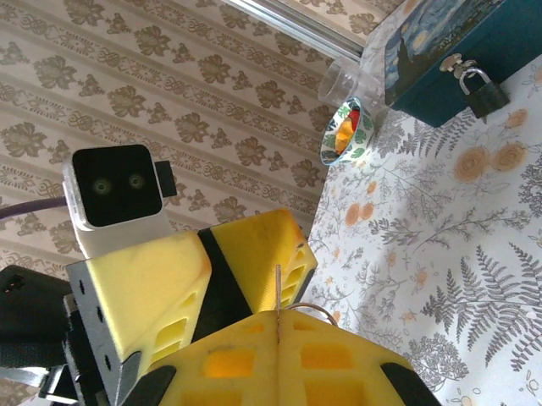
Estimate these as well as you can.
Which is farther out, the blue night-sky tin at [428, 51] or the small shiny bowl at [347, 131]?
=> the small shiny bowl
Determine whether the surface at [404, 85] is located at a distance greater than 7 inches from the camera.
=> yes
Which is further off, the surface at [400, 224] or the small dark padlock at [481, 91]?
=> the surface at [400, 224]
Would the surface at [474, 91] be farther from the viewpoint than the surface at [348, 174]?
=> no
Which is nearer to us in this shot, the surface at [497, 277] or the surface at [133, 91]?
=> the surface at [497, 277]
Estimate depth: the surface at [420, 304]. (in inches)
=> about 13.6 inches
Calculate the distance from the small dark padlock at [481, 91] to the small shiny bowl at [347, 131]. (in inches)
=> about 9.4 inches
